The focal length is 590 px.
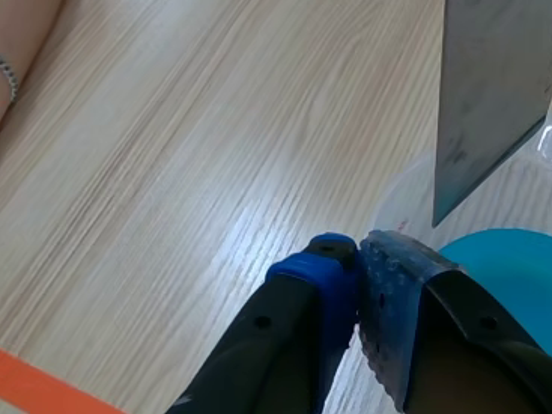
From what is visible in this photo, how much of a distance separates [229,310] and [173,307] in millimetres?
30

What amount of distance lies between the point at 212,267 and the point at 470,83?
0.704 feet

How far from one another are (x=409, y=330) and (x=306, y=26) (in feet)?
1.088

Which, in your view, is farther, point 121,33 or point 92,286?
point 121,33

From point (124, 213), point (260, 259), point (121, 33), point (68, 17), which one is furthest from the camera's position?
point (68, 17)

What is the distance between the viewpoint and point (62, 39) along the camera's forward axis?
0.470 meters

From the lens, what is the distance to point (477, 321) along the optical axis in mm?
84

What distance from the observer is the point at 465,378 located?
82 millimetres

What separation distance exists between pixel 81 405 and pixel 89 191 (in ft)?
0.439

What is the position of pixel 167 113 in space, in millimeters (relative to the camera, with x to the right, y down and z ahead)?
(-69, -59, 386)

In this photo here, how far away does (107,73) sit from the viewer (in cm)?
42.9

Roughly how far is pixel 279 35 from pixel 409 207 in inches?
8.90

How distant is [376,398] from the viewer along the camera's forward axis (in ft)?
0.795

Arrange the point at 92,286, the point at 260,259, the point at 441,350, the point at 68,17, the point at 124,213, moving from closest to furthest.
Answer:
the point at 441,350
the point at 260,259
the point at 92,286
the point at 124,213
the point at 68,17

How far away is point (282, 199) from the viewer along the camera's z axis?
31.9 cm

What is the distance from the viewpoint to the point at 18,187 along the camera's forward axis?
1.261 ft

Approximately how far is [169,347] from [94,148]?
0.519 feet

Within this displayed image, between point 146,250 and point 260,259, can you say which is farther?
point 146,250

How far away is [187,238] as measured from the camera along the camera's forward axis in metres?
0.321

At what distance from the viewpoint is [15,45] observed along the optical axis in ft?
1.421

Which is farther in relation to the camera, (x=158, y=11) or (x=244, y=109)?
(x=158, y=11)

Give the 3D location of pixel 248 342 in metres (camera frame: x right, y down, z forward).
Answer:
(-0.004, 0.019, 0.083)

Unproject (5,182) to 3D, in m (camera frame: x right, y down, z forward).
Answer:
(-0.173, -0.015, 0.390)
